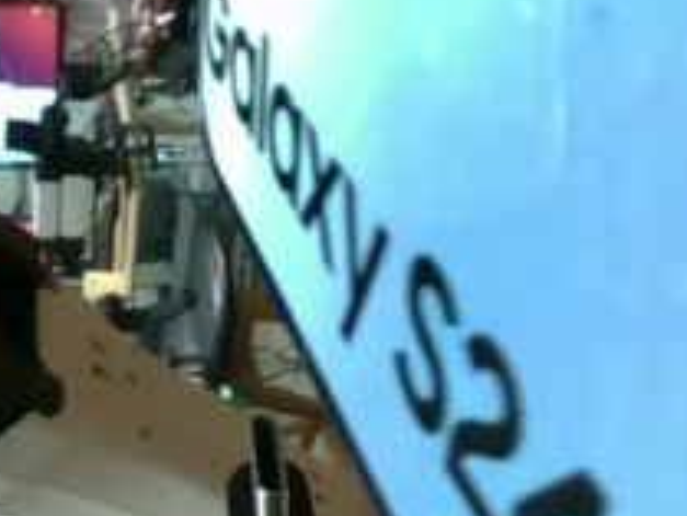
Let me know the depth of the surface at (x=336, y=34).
Its depth is about 6.1 centimeters.
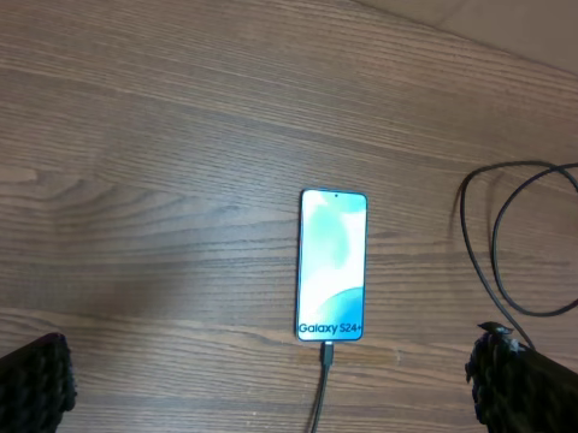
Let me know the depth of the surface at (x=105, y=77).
Its depth is about 35.9 centimeters.
